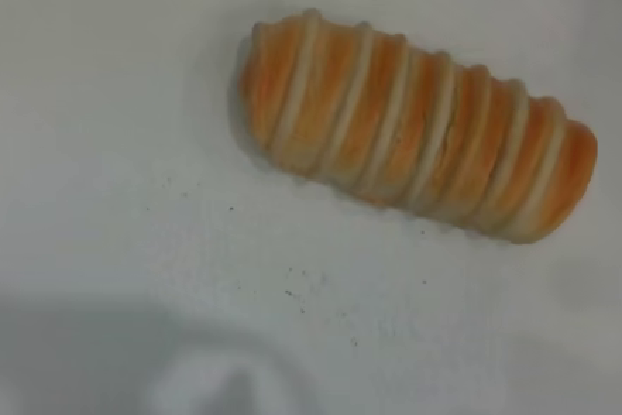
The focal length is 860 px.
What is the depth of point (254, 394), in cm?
32.1
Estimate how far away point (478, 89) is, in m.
0.308
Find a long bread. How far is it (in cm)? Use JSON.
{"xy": [418, 124], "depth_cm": 30.0}
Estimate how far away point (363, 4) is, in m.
0.346
